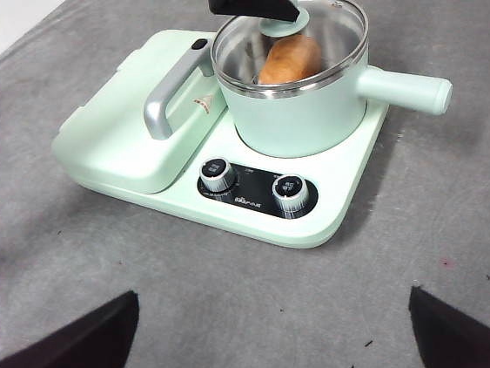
Is the gripper to the left of the orange-brown potato at pixel (289,60) in the image?
Yes
how far ahead along the gripper direction is the orange-brown potato at pixel (289,60)
(Unit: centimeters)
29.7
What's the vertical misalignment between the gripper heading and the orange-brown potato at pixel (289,60), seen in the wrist cam? (Unit: centimeters)
6.7 up
